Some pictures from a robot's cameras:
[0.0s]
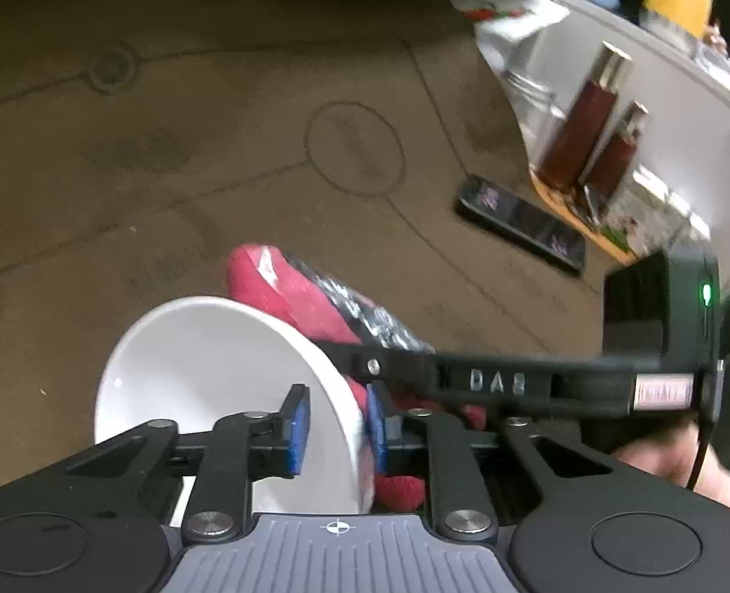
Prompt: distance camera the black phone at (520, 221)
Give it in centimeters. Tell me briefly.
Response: Maybe 40.1 cm.

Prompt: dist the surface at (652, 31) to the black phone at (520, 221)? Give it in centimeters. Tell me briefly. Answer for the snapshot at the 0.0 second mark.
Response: About 39.7 cm, straight-line.

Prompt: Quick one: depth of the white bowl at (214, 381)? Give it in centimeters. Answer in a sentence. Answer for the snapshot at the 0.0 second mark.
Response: I'd say 17.3 cm.

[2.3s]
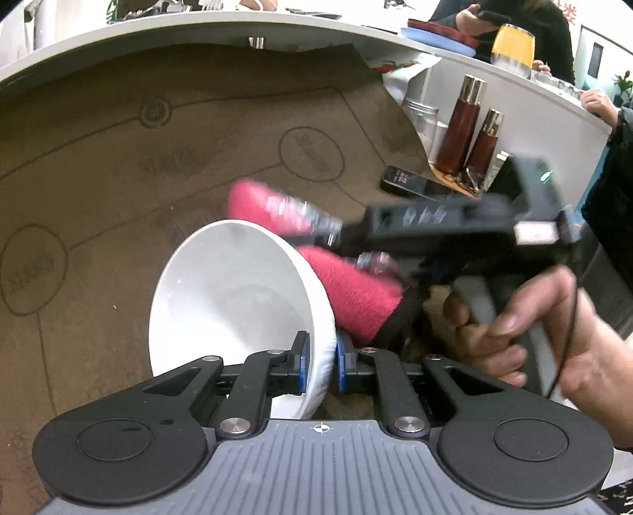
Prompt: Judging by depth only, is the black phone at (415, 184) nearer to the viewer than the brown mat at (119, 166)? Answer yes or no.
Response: No

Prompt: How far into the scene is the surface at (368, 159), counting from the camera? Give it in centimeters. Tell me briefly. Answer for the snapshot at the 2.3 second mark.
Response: About 43.8 cm.

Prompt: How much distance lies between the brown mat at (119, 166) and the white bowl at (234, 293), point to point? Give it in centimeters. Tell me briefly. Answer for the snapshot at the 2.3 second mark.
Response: Just about 22.7 cm.

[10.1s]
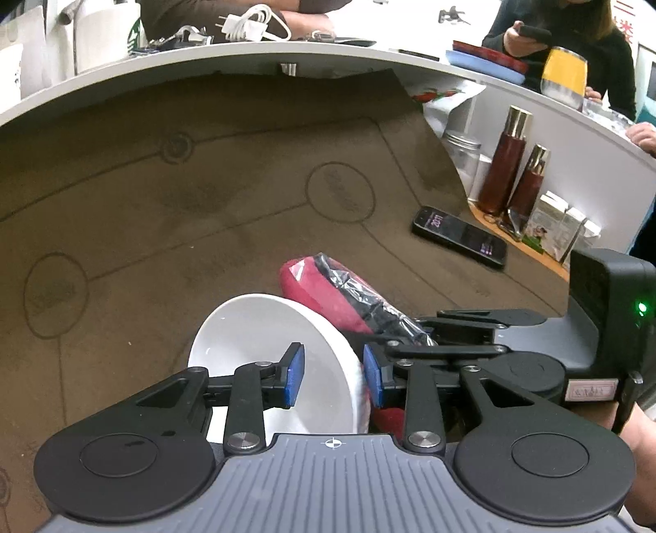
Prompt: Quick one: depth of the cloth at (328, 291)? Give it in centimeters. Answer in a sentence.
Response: The cloth at (328, 291) sits about 19.9 cm away.

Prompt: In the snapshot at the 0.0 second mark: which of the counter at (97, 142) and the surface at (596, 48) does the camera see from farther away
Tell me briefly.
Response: The surface at (596, 48).

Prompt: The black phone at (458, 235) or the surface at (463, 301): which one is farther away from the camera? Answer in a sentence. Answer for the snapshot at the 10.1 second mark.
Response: I think the black phone at (458, 235).

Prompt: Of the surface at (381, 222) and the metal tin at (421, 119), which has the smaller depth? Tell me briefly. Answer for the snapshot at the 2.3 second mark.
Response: the surface at (381, 222)

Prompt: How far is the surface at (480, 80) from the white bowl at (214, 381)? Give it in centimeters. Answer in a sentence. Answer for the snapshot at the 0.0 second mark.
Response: It comes to 42.4 cm.

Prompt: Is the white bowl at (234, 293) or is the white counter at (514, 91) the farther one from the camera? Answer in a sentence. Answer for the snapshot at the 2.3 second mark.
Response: The white counter is farther.

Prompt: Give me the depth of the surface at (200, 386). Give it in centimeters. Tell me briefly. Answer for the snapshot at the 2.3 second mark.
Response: 7.4 cm, roughly.

